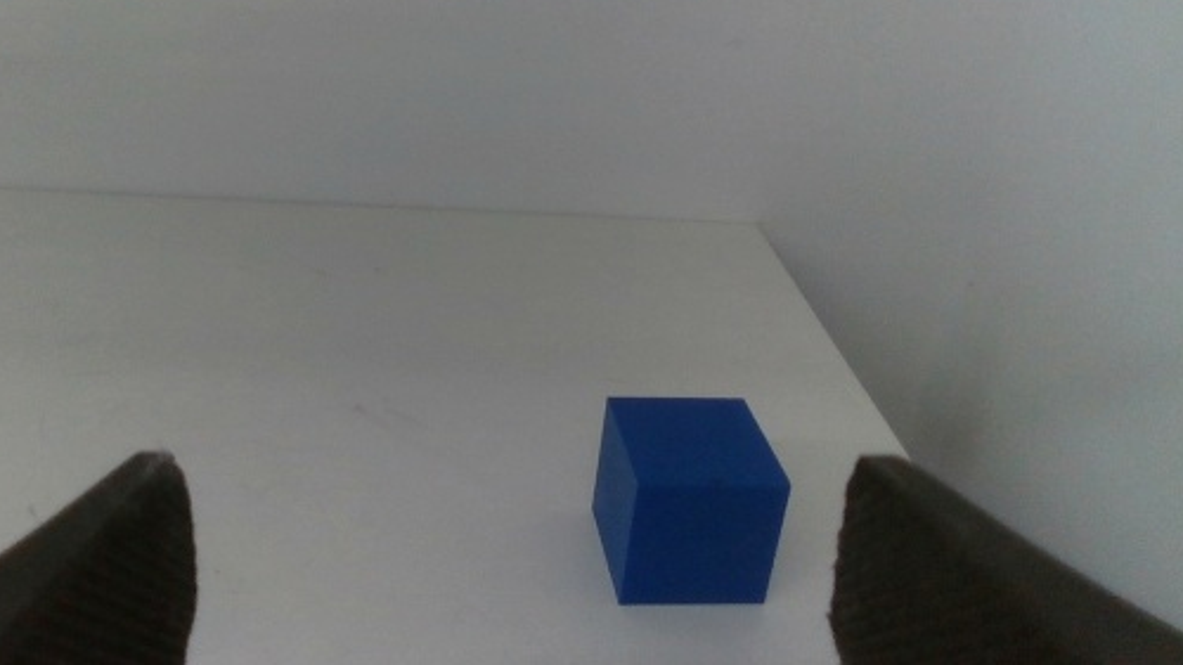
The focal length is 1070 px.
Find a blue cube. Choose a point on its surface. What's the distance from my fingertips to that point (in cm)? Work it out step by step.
Where the fingertips would meet: at (516, 533), depth ≈ 11.9 cm
Blue cube: at (689, 498), depth ≈ 33.3 cm
Ahead = object depth - fingertip depth = 33.3 - 11.9 = 21.4 cm
Right of the fingertips ≈ 6.7 cm
Down from the fingertips ≈ 4.7 cm
Straight-line distance = √(ahead² + right² + down²) = √(21.4² + 6.7² + 4.7²) = 22.9 cm
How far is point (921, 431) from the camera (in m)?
0.712
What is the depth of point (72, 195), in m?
0.646
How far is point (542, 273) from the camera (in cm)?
58.5
